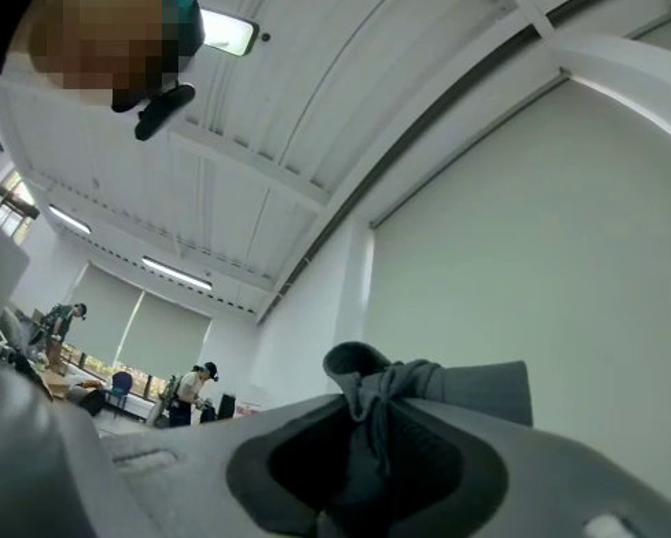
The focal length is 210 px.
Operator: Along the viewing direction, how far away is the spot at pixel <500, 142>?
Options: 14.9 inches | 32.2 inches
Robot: 32.2 inches
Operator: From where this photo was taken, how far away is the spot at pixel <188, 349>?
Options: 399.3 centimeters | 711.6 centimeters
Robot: 399.3 centimeters
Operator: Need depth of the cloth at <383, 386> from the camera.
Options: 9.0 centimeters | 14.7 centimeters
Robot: 9.0 centimeters
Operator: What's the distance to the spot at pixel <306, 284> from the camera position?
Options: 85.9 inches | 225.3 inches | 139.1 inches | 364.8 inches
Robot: 85.9 inches
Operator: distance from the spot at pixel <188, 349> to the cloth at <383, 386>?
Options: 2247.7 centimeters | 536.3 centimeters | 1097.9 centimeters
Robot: 536.3 centimeters
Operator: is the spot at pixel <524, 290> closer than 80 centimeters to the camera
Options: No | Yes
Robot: Yes
